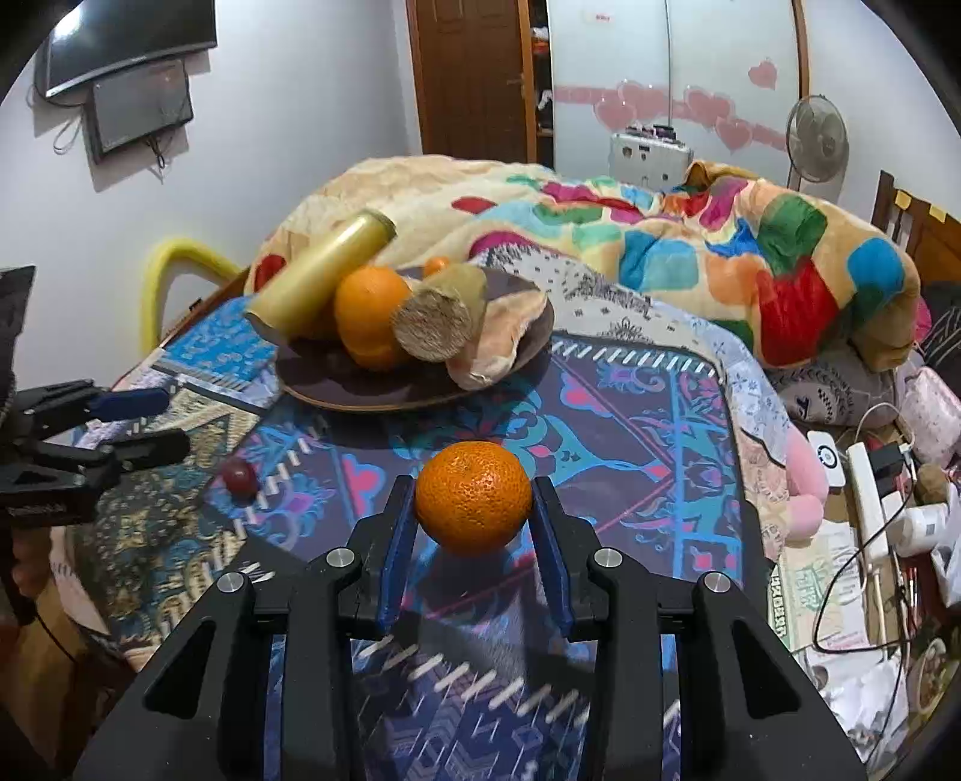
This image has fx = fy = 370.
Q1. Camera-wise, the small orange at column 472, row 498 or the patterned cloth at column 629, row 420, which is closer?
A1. small orange

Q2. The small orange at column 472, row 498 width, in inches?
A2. 1.4

